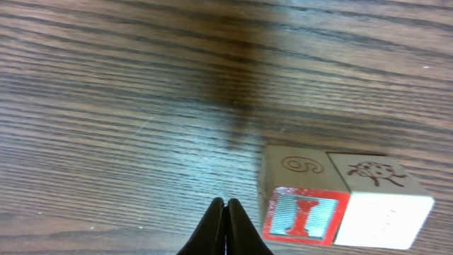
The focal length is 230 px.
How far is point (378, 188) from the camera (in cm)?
8.7
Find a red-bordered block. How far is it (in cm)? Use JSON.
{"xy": [306, 210], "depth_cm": 8.7}
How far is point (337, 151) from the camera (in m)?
0.11
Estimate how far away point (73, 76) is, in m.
0.10
